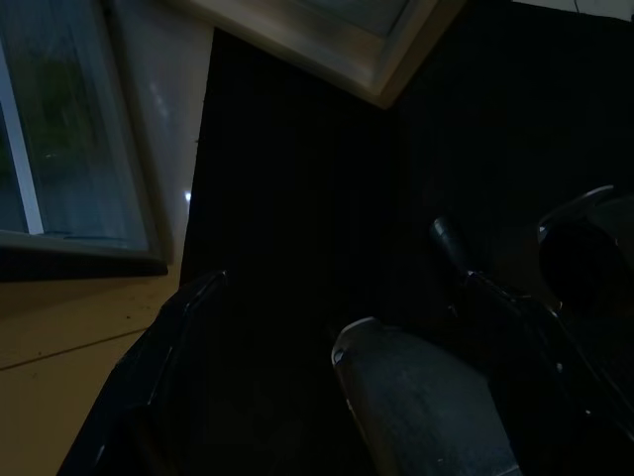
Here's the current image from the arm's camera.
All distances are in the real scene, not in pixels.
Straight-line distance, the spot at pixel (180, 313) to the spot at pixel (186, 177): 26.9in.
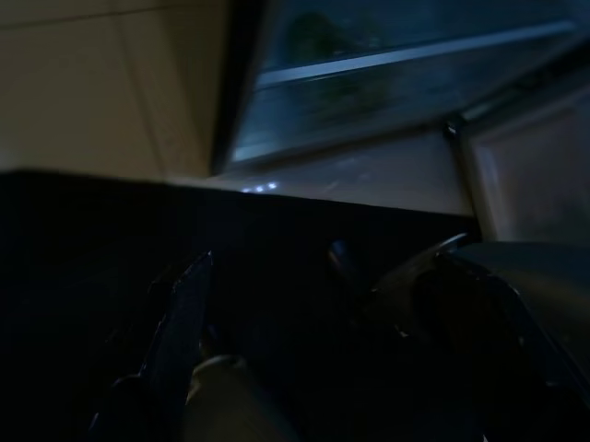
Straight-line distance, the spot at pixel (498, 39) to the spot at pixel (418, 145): 13.9in.
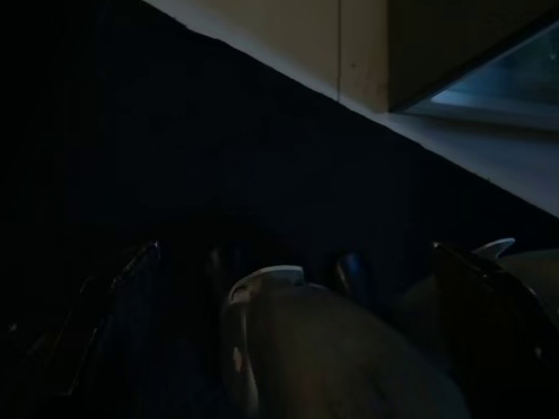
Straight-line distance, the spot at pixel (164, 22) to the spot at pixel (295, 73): 8.0in.
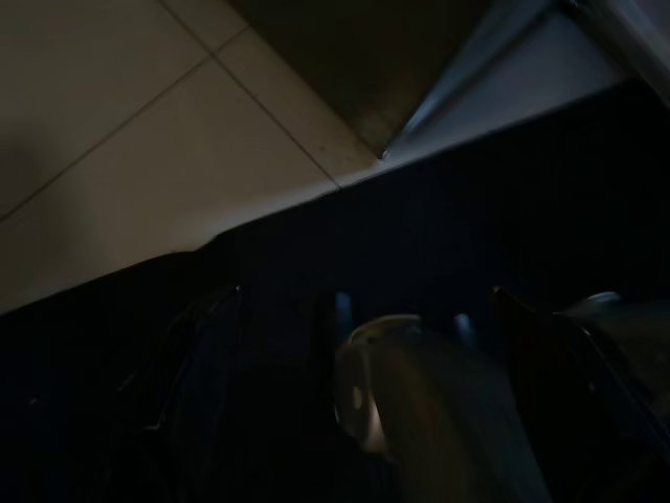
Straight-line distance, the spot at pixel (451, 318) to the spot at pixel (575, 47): 24.7in.
